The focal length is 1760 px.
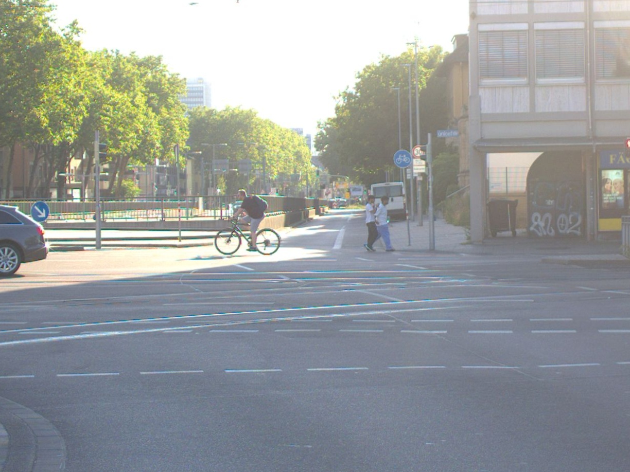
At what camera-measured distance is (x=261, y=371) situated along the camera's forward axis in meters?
15.2

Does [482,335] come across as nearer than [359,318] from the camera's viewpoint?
Yes

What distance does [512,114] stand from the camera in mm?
55134

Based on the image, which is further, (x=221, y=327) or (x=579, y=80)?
(x=579, y=80)

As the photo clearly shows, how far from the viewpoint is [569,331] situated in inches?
749

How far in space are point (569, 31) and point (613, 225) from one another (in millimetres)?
6201

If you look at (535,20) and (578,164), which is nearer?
(535,20)

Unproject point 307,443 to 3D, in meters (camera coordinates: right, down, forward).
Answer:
(-0.04, 1.26, 10.78)

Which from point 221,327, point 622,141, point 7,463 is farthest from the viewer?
point 622,141

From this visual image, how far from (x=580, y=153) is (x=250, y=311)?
37989 mm

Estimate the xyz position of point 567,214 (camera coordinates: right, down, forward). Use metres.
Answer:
(8.37, -0.70, 58.23)

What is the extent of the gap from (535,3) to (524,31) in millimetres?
958

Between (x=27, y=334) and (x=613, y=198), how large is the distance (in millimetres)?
37571

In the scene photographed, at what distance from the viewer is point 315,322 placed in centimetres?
2060

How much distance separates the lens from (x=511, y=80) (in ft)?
181

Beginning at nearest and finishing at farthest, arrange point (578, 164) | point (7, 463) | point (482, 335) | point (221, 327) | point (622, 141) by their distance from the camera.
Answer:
point (7, 463) < point (482, 335) < point (221, 327) < point (622, 141) < point (578, 164)

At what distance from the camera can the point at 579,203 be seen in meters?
58.2

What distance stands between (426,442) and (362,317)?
1062 cm

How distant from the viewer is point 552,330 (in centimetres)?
1940

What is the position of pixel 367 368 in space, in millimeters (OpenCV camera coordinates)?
(454, 1142, 15226)

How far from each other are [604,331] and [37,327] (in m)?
6.42

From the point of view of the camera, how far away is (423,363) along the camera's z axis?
620 inches

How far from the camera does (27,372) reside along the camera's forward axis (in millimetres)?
15111
